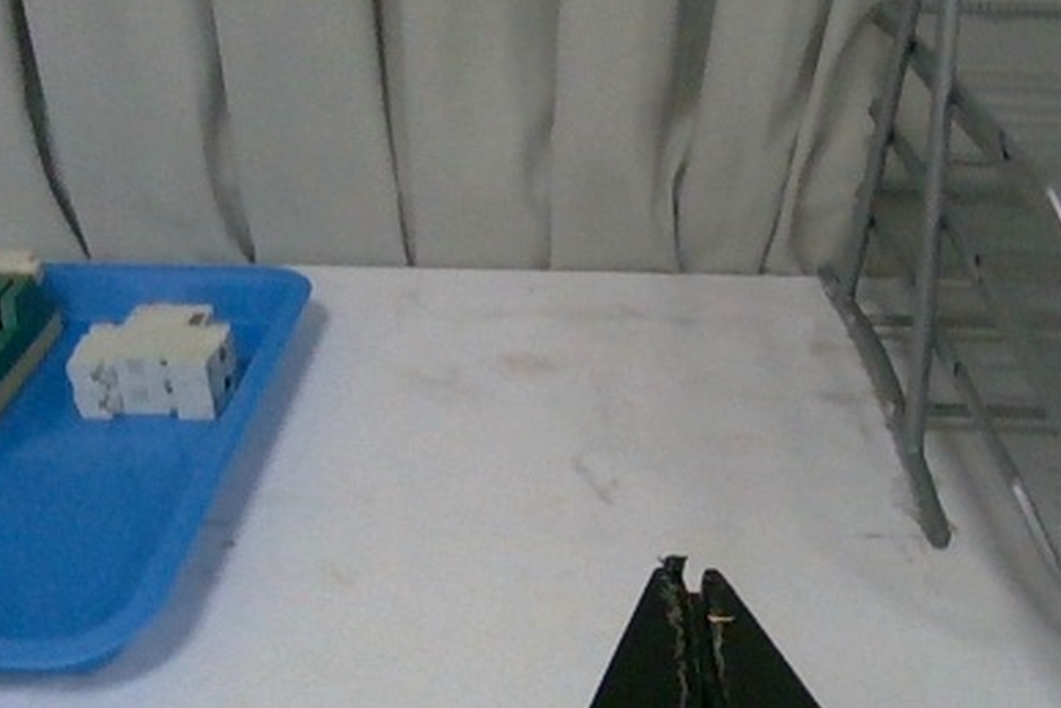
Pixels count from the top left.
**Which side of the photo is the white block near (152,366) not on, right or left?**
Right.

**Turning the camera which way, left or right, would fail to move the white block near (152,366) toward the centre of the frame?**
Right.

